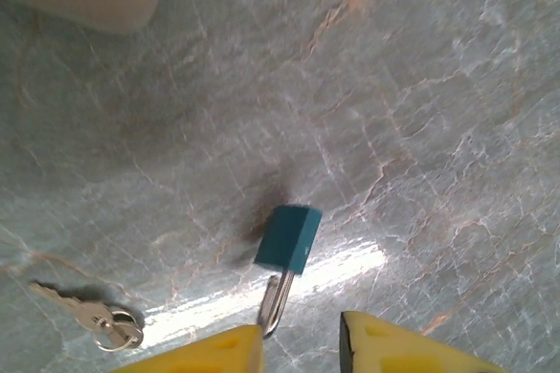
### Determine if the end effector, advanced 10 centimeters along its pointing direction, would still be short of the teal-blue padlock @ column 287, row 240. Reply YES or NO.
NO

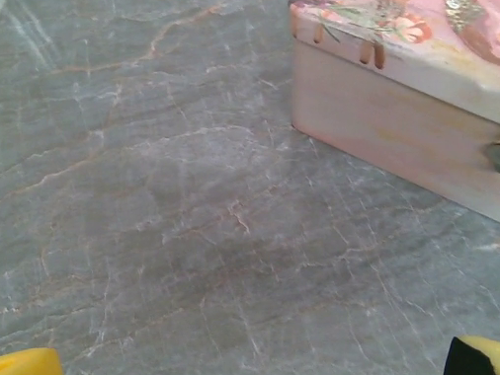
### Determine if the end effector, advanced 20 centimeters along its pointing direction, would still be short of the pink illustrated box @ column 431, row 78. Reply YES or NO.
NO

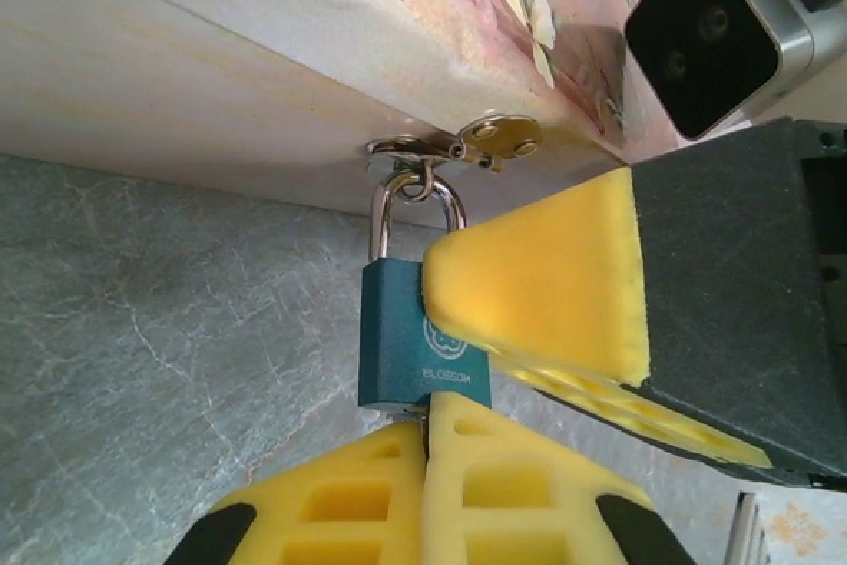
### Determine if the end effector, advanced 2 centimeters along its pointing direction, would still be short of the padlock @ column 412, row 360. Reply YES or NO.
NO

